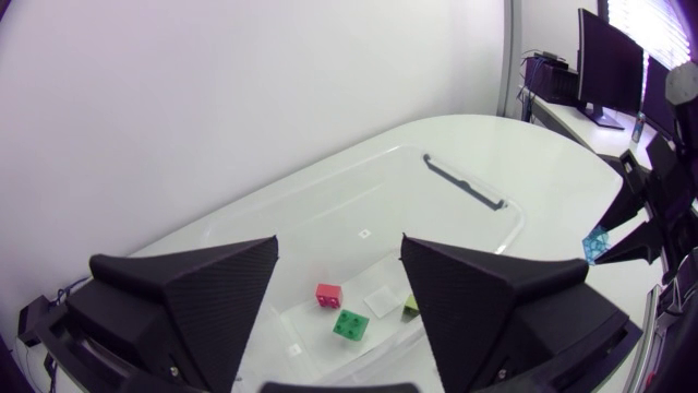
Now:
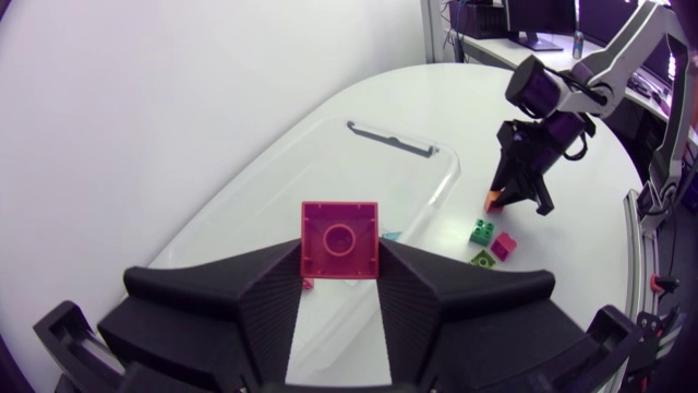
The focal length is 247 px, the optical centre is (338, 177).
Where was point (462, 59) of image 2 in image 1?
[529, 119]
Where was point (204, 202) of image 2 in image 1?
[249, 191]
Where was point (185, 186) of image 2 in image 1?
[236, 170]
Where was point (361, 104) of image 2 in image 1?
[428, 140]
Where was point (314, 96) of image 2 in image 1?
[384, 120]
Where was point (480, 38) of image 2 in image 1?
[550, 102]
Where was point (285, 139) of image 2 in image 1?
[346, 154]
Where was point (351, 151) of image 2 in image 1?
[419, 184]
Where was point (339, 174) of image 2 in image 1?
[400, 203]
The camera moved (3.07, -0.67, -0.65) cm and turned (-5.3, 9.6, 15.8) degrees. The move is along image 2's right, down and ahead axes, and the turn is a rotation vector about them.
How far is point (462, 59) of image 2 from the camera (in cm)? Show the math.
In image 1: (529, 119)
Lens distortion: too large to triangulate
Depth by eye ≈ 122.7 cm
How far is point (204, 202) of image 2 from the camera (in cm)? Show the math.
In image 1: (249, 191)
Lens distortion: too large to triangulate
Depth by eye ≈ 54.0 cm
